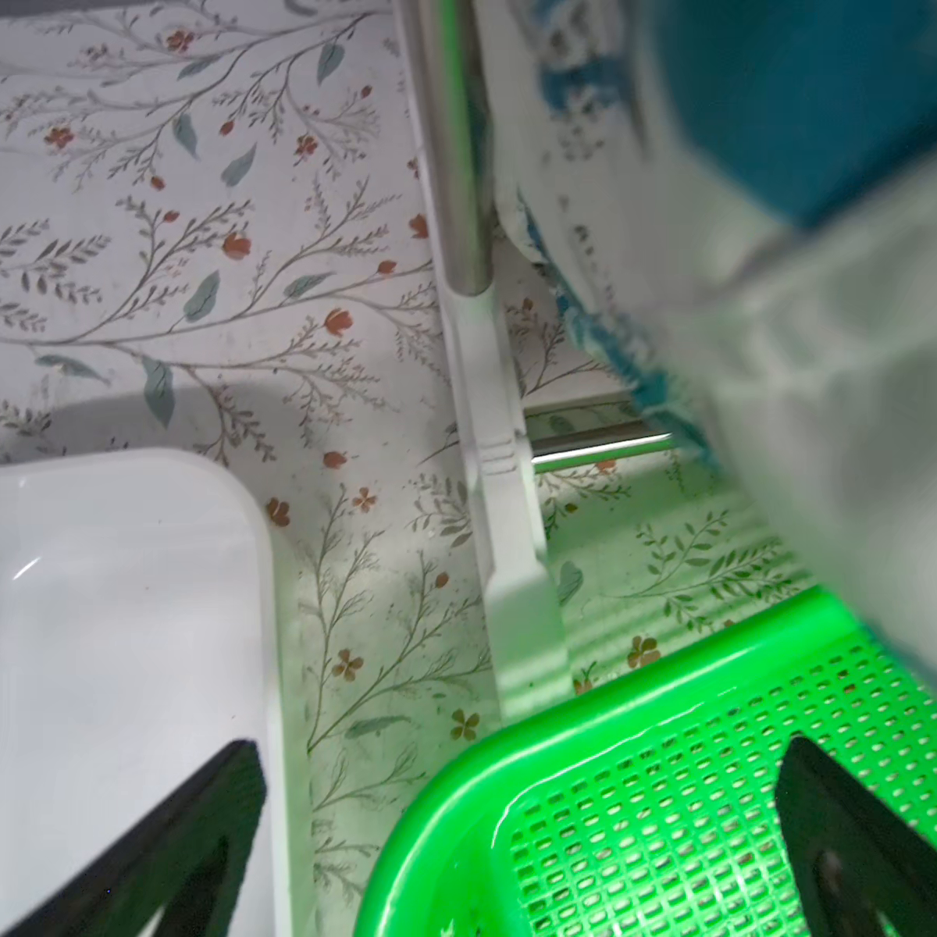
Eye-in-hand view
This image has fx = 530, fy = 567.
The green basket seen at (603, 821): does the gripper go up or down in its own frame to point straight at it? down
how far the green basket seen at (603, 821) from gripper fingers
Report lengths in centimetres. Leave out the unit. 17.7
